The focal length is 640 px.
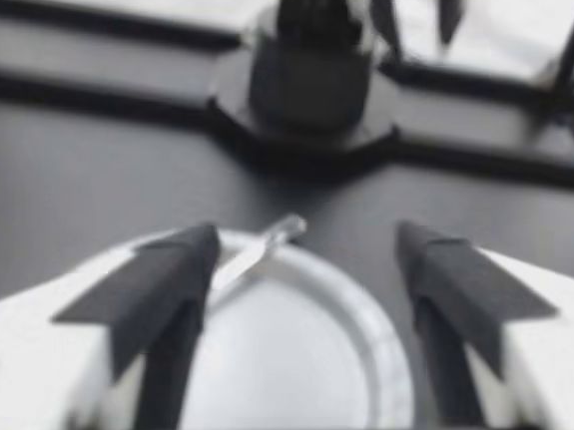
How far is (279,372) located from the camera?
0.402 m

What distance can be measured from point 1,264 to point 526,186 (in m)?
0.454

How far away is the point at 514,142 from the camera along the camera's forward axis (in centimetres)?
65.2

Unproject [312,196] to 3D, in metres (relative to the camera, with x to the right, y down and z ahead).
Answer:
(0.022, -0.016, 0.547)

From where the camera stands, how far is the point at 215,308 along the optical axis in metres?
0.436

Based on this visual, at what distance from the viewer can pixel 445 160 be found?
2.017 feet

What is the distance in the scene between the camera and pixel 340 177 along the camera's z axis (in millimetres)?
572

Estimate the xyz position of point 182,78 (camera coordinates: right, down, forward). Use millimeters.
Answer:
(-108, -141, 662)

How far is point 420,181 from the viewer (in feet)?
1.913

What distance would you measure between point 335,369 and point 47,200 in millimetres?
261

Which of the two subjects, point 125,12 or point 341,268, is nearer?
point 341,268

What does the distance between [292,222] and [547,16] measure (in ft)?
1.730

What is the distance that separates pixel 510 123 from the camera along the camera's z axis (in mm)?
681

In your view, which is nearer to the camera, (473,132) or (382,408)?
(382,408)

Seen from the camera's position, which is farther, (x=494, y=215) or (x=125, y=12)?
(x=125, y=12)

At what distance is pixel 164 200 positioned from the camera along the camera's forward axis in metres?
0.520

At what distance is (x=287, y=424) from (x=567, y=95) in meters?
0.550
